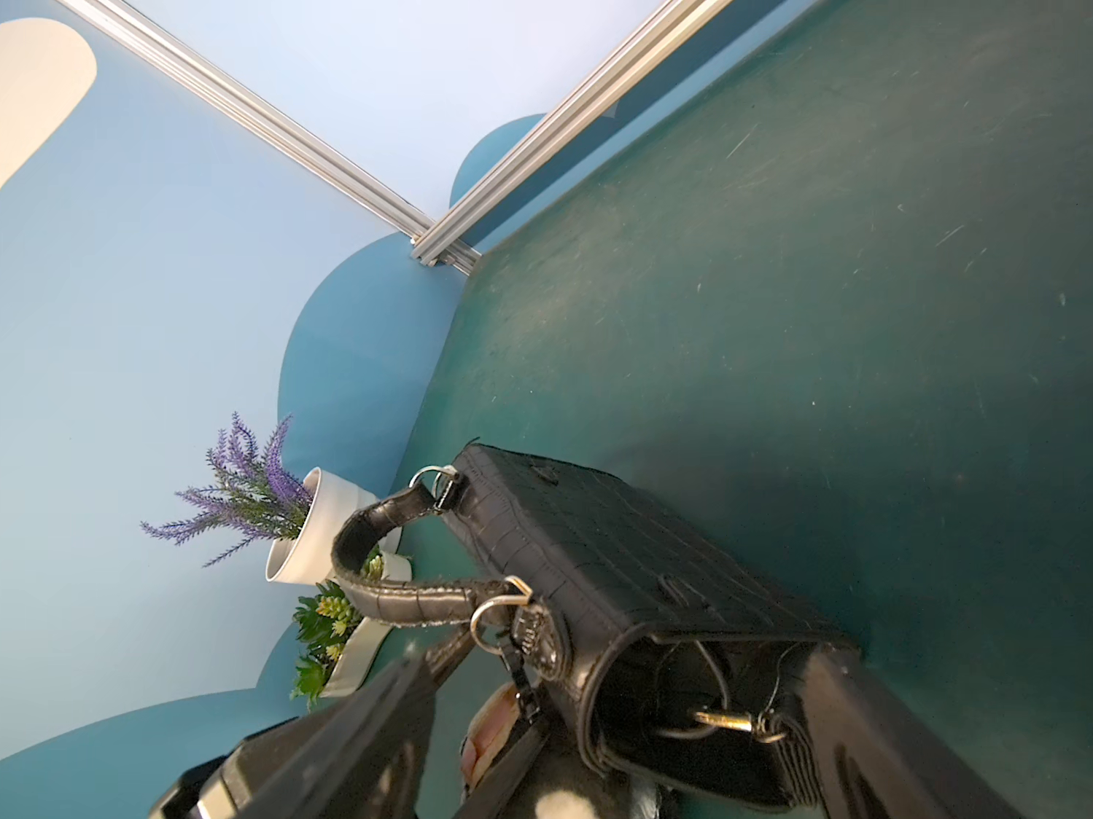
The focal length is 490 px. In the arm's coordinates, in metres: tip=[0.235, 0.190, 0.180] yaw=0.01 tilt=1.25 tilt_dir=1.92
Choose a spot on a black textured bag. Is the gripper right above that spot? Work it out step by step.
Black textured bag: at (659, 639)
Spot straight below the gripper: (916, 769)
Offset right in the image ≈ -0.028 m
Offset up in the image ≈ 0.027 m
Image right, in the arm's axes = (cos(yaw), sin(yaw)) = (cos(0.01), sin(0.01)) = (1.000, 0.010)
Image up, in the arm's axes = (-sin(yaw), cos(yaw)) = (-0.010, 1.000)
Move = offset right * image right + offset up * image up = -0.028 * (1.000, 0.010) + 0.027 * (-0.010, 1.000) = (-0.028, 0.027) m
New position = tip + move = (0.235, 0.190) + (-0.028, 0.027) = (0.207, 0.217) m
Length of the move = sqrt((-0.028)^2 + 0.027^2) = 0.039 m
Lined up (within 0.02 m)? 0.039 >= 0.02, so no
